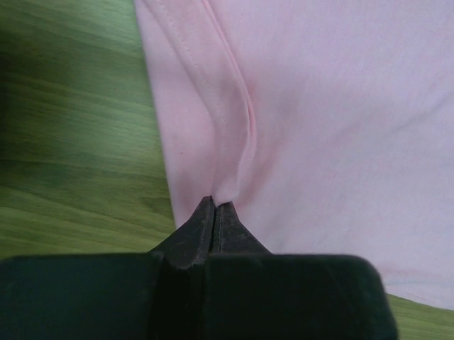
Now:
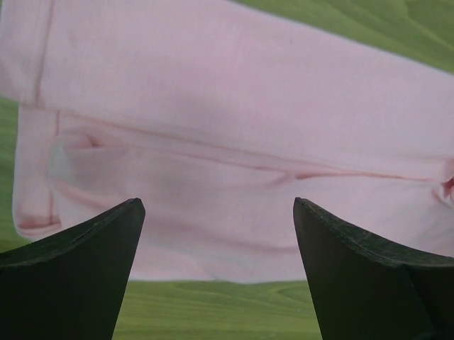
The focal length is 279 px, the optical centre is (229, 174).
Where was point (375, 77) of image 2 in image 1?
out of view
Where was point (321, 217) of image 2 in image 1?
on the gripper
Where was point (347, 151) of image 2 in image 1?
out of view
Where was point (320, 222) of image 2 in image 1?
on the gripper
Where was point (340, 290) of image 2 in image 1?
on the gripper
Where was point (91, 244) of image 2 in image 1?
on the gripper
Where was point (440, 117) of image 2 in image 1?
out of view
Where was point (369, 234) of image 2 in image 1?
on the gripper
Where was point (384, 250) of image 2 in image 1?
on the gripper
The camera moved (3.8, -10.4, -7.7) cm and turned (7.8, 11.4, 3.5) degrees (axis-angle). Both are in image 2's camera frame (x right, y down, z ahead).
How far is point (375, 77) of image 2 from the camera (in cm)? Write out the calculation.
Match in image 1: out of view, so can't triangulate
Estimated depth ≈ 24.1 cm
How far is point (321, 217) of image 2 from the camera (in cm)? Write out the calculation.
Match in image 1: it moves with the camera, so can't triangulate
Estimated depth ≈ 11.2 cm
